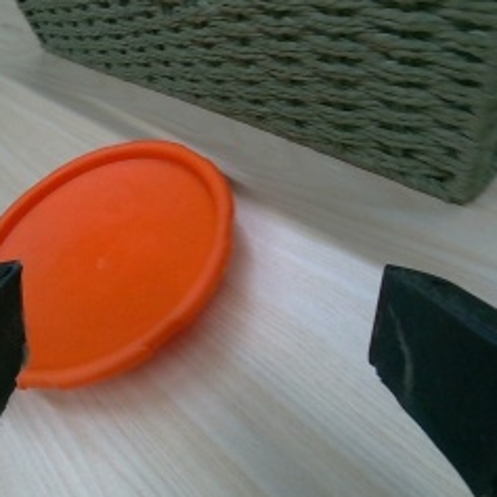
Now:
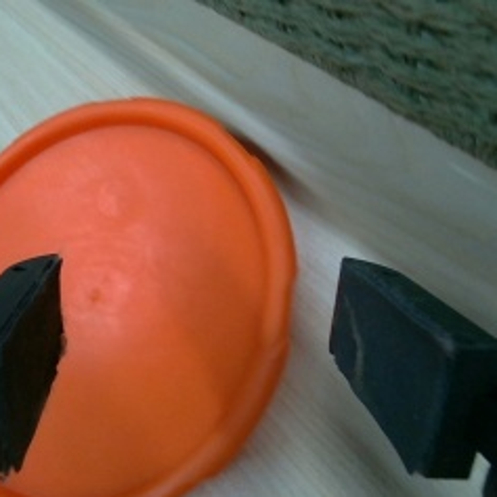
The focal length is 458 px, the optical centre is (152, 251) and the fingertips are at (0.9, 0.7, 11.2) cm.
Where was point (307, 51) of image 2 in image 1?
[237, 111]
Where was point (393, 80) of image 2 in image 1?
[285, 118]
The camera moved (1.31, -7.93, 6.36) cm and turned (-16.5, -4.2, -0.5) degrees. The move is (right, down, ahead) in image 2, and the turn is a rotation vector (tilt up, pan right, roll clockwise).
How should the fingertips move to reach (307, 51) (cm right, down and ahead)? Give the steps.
In image 1: (237, 111)
Lens distortion: small
Corrected for the turn = (237, 111) rotated by (16.5, 4.2, 0.5) degrees = (290, -56)
Parallax in y = -56 − 51 = -107 px
Pixels from centre = -56 − 251 = -307 px
Depth = (focal length × move down − pixels from centre × move ahead) / parallax = (458 × (-7.93) − (-307) × 6.36) / (-107) = (-3631.94 − (-1952.52)) / (-107) = -1679.42 / (-107) = 15.7 cm
Right of the camera = (x − centre x) × depth / focal length = (307 − 152) × 15.7 / 458 = 5.3 cm
Down from the camera = (y − centre y) × depth / focal length = (51 − 251) × 15.7 / 458 = -6.9 cm
From the fingertips = (right, down, depth) − fingertips = (5.3, -6.9, 15.7) − (0.9, 0.7, 11.2) = (4.4, -7.6, 4.5) cm
Between the fingers? no
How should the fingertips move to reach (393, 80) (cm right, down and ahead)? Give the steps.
In image 1: (285, 118)
Lens distortion: small
Corrected for the turn = (285, 118) rotated by (16.5, 4.2, 0.5) degrees = (347, -48)
Parallax in y = -48 − 80 = -128 px
Pixels from centre = -48 − 251 = -299 px
Depth = (focal length × move down − pixels from centre × move ahead) / parallax = (458 × (-7.93) − (-299) × 6.36) / (-128) = (-3631.94 − (-1901.64)) / (-128) = -1730.3 / (-128) = 13.5 cm
Right of the camera = (x − centre x) × depth / focal length = (393 − 152) × 13.5 / 458 = 7.1 cm
Down from the camera = (y − centre y) × depth / focal length = (80 − 251) × 13.5 / 458 = -5.0 cm
From the fingertips = (right, down, depth) − fingertips = (7.1, -5.0, 13.5) − (0.9, 0.7, 11.2) = (6.2, -5.7, 2.3) cm
Between the fingers? no
